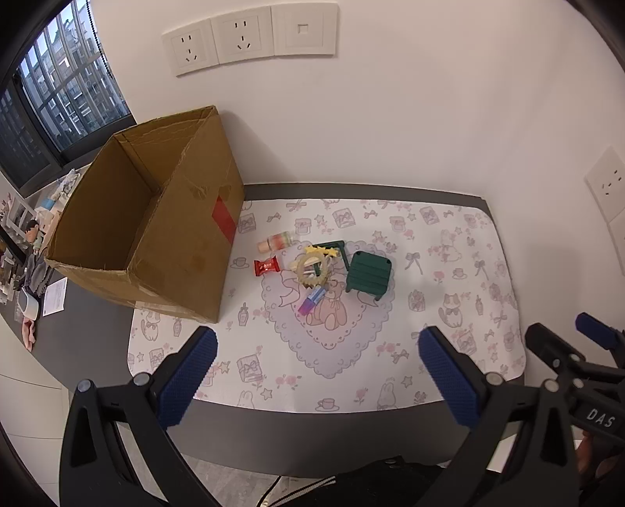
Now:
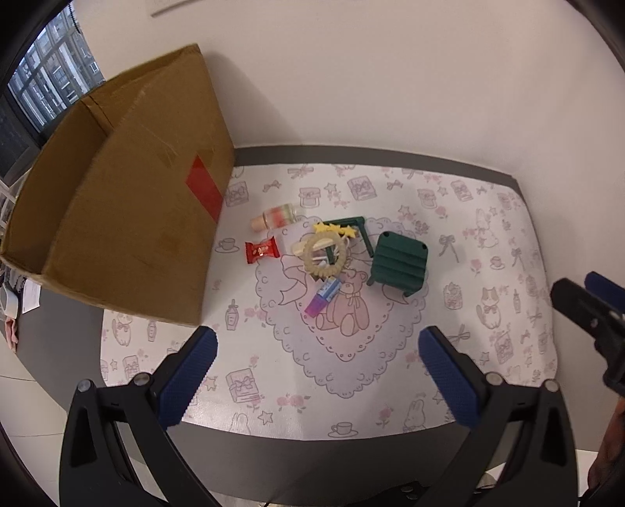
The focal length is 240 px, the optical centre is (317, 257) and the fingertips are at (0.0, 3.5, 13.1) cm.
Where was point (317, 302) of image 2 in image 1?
[307, 304]
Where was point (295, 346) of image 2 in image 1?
[291, 338]
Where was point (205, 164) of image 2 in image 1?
[223, 201]
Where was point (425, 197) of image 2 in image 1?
[396, 223]
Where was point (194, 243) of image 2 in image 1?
[215, 261]
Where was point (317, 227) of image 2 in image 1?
[308, 249]
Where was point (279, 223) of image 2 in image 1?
[279, 246]
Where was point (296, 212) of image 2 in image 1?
[292, 238]
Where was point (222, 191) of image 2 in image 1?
[235, 221]
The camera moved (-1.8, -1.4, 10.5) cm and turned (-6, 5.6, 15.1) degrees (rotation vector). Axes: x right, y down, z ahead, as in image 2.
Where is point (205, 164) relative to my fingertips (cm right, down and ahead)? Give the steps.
In image 1: (223, 201)
Lens distortion: too large to triangulate
Depth by eye ≈ 25.8 cm
Right of the camera ≈ -13.9 cm
Down from the camera ≈ -11.6 cm
Offset = (right, down, depth) − fingertips = (-13.9, -11.6, 25.8) − (0.0, 3.5, 13.1) = (-13.9, -15.1, 12.7) cm
Would closing now pinch that exact spot? no
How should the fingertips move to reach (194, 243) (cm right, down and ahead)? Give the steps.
In image 1: (215, 261)
Lens distortion: too large to triangulate
Depth by eye ≈ 25.4 cm
Right of the camera ≈ -14.4 cm
Down from the camera ≈ -1.7 cm
Offset = (right, down, depth) − fingertips = (-14.4, -1.7, 25.4) − (0.0, 3.5, 13.1) = (-14.4, -5.2, 12.3) cm
Would closing now pinch that exact spot? no
